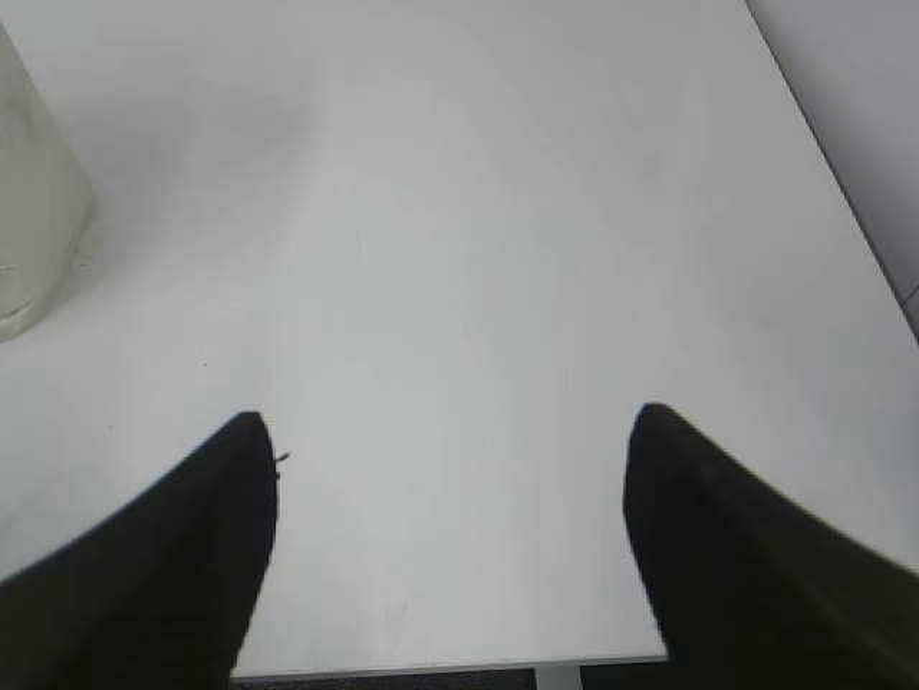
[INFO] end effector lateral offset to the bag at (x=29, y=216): Left: 21.9 centimetres
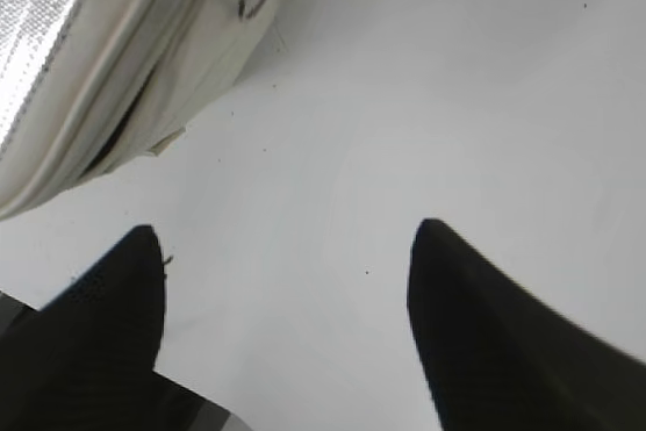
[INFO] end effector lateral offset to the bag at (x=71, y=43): Left: 5.3 centimetres
